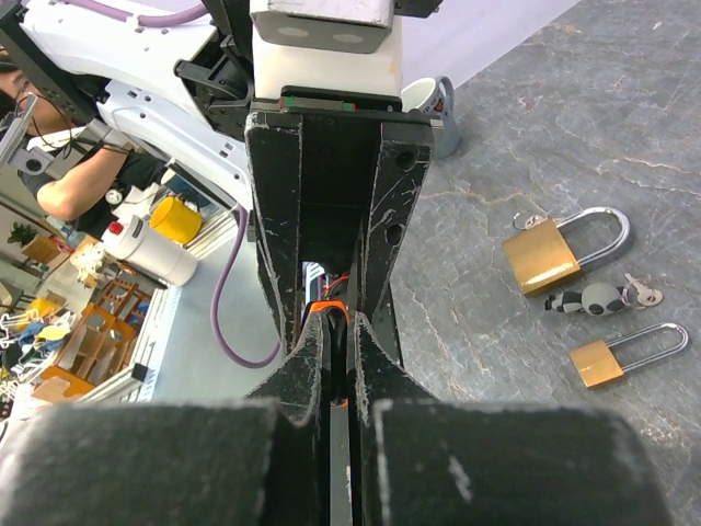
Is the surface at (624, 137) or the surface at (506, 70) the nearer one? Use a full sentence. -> Between the surface at (624, 137) and the surface at (506, 70), the lens is nearest to the surface at (624, 137).
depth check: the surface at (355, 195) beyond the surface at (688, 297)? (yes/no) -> no
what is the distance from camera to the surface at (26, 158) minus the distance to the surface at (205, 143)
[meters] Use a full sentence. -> The front-to-back separation from the surface at (205, 143) back to the surface at (26, 158) is 0.322m.
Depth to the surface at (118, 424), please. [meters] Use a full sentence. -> The depth of the surface at (118, 424) is 0.034m.
